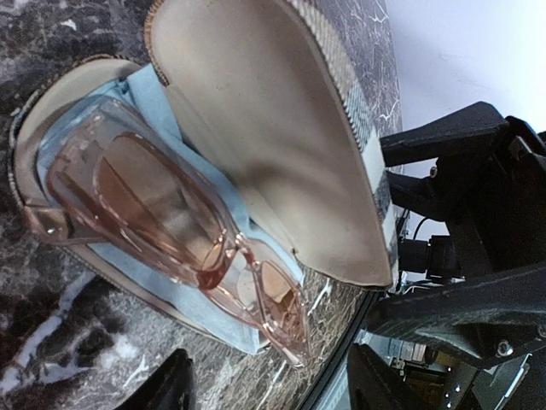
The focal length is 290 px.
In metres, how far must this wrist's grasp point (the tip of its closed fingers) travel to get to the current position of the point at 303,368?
0.18

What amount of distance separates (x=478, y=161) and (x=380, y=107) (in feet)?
1.04

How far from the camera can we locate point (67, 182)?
0.07 m

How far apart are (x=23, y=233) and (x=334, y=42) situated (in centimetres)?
9.8

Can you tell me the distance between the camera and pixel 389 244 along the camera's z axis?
9.2cm

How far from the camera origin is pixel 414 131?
104 mm

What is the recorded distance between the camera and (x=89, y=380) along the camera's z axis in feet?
0.28

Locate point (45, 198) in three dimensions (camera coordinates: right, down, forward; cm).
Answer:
(-6.0, -0.2, 6.5)

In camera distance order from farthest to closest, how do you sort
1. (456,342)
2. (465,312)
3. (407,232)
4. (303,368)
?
1. (407,232)
2. (303,368)
3. (456,342)
4. (465,312)

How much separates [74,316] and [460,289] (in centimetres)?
12.3

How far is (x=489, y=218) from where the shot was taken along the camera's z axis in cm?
11.4

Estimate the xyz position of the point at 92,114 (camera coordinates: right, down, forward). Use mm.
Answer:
(-51, -27, 73)

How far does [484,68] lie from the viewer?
45.0 cm

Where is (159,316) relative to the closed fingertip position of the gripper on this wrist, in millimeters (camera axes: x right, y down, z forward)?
(-48, -6, 22)

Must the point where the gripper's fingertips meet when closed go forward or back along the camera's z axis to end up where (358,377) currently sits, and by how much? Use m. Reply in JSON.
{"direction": "back", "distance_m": 0.018}

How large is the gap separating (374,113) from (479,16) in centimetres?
41.3

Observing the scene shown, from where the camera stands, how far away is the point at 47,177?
6.5 cm

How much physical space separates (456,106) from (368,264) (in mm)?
599

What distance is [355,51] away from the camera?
0.29m

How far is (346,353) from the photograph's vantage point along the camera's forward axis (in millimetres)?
343

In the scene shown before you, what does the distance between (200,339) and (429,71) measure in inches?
25.20

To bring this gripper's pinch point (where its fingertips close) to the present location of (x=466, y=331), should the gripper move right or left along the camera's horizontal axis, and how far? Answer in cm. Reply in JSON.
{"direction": "right", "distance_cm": 7.4}

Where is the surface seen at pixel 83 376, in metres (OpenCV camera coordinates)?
(-0.070, 0.065, 0.084)

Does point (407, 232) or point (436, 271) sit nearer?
point (436, 271)

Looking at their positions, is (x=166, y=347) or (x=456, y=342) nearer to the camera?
(x=456, y=342)

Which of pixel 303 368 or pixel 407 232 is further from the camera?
pixel 407 232

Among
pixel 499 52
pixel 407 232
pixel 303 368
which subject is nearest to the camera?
pixel 303 368
